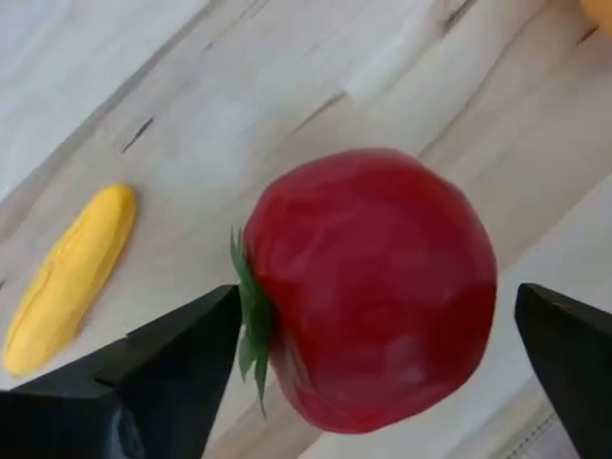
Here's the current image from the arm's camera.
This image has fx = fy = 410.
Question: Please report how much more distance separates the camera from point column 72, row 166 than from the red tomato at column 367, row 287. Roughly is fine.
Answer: In this image, point column 72, row 166 is behind the red tomato at column 367, row 287 by roughly 5 centimeters.

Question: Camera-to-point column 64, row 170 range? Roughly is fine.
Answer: Along the camera's viewing axis, point column 64, row 170 is 13 centimeters out.

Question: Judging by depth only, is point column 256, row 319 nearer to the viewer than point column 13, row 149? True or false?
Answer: True

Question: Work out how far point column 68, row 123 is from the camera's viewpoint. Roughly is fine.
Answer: Looking through the camera, point column 68, row 123 is about 13 centimeters away.

